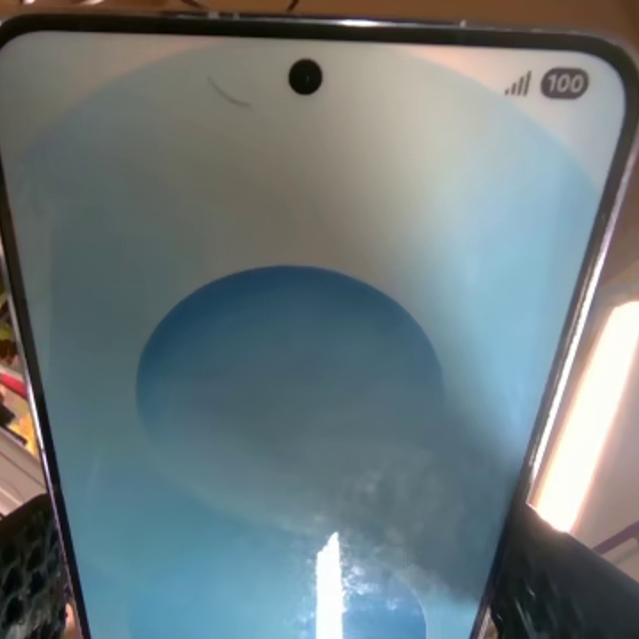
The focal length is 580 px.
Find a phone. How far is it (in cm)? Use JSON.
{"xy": [307, 196], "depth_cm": 6.5}
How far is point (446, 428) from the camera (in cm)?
7.8
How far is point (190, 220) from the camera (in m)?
0.067
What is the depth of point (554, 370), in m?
0.075
